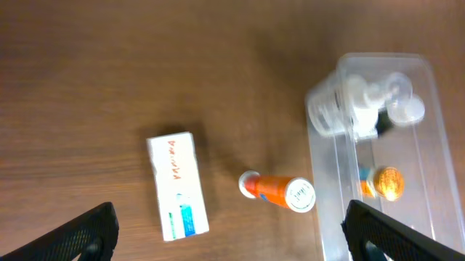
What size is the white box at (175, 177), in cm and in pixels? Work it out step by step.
True size ≈ 12.2 cm
Edges: (168, 134), (186, 236)
Size in the image = sqrt((186 - 168)^2 + (236 - 134)^2) = 104 px
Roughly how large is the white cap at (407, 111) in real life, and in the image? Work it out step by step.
True size ≈ 3.7 cm
Edges: (390, 119), (423, 105)
Size in the image = sqrt((423 - 390)^2 + (119 - 105)^2) = 36 px
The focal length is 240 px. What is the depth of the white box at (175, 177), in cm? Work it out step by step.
Depth = focal length * true size / size in the image = 240 * 12.2 / 104 = 28.2 cm
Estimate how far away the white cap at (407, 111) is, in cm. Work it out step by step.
Depth = focal length * true size / size in the image = 240 * 3.7 / 36 = 24.7 cm
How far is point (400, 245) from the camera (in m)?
0.07
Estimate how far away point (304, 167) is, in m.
0.35
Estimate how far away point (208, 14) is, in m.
0.35
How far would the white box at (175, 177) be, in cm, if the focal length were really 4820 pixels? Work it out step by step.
Depth = focal length * true size / size in the image = 4820 * 12.2 / 104 = 565.4 cm
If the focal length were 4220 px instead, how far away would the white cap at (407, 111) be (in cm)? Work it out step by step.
Depth = focal length * true size / size in the image = 4220 * 3.7 / 36 = 433.7 cm
